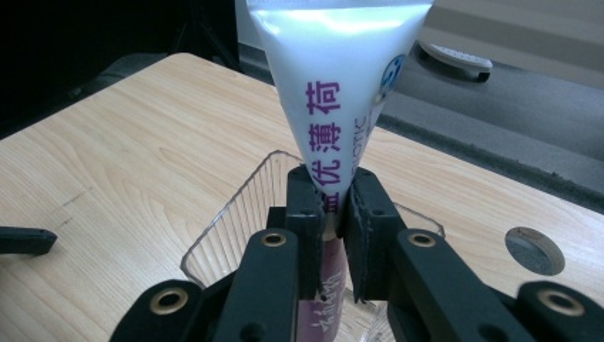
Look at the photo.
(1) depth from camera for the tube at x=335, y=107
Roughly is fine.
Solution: 7 centimetres.
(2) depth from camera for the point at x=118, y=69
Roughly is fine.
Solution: 146 centimetres.
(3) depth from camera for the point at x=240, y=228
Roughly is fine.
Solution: 19 centimetres.
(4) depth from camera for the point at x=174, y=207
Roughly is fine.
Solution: 30 centimetres.
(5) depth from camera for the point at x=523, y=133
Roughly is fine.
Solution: 133 centimetres.
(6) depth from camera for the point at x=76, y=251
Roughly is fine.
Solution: 27 centimetres.
